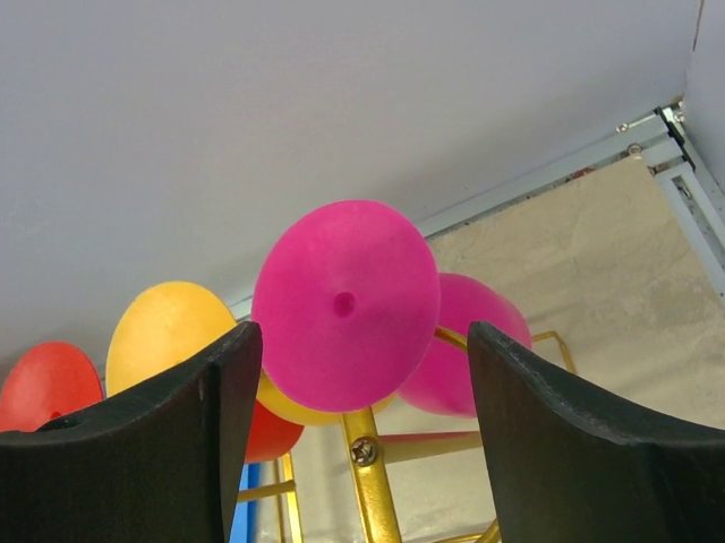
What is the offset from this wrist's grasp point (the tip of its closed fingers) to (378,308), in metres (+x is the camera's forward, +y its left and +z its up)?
(0.012, -0.005, 0.006)

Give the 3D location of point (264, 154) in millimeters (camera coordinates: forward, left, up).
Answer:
(402, 80, 95)

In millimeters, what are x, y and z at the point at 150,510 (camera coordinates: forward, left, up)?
(73, 32, -36)

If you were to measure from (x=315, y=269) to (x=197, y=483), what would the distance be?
87 mm

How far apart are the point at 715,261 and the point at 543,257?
0.481 ft

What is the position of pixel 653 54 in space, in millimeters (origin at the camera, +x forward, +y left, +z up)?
(412, -246, 184)

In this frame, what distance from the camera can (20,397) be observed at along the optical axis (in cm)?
23.1

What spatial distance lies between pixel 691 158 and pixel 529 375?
0.515 meters

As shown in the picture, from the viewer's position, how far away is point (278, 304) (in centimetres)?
17.0

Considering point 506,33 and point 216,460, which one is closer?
point 216,460

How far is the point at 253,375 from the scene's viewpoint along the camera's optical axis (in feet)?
0.447

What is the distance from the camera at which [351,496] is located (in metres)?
0.506

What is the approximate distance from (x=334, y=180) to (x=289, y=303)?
30.6 centimetres

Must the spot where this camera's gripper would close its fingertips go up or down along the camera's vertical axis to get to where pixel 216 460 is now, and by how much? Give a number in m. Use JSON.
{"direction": "down", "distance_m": 0.022}

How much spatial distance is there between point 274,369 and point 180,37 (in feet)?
0.746

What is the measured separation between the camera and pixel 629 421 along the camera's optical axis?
7.3cm

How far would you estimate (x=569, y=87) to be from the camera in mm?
426

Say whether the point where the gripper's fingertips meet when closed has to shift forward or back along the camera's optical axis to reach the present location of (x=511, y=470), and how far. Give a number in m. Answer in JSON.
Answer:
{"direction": "back", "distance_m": 0.046}

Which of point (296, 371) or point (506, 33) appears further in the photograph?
point (506, 33)

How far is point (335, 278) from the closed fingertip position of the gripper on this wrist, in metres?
0.024

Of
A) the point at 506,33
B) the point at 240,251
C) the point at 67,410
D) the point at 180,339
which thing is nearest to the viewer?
the point at 180,339

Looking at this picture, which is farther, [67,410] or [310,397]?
[67,410]

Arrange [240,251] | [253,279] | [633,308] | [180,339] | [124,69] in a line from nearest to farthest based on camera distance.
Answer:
[180,339] → [124,69] → [633,308] → [240,251] → [253,279]

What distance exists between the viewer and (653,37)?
391 mm

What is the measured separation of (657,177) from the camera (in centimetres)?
47.6

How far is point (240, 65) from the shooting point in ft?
1.049

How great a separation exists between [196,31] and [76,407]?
217 millimetres
